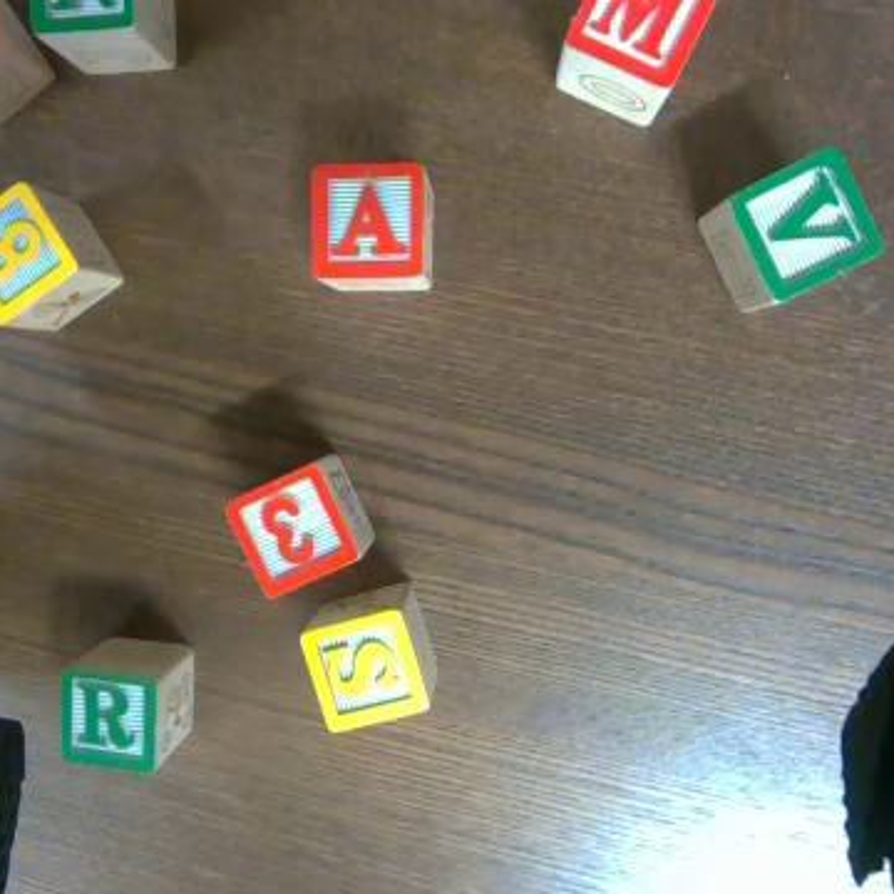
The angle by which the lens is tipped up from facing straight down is 6 degrees.
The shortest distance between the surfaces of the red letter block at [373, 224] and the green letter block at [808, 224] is 0.073 m.
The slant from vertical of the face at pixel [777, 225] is 89 degrees.
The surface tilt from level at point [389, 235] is 0 degrees.
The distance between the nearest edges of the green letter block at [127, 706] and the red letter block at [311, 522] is 0.042 m.
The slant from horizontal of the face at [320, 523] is 2 degrees.
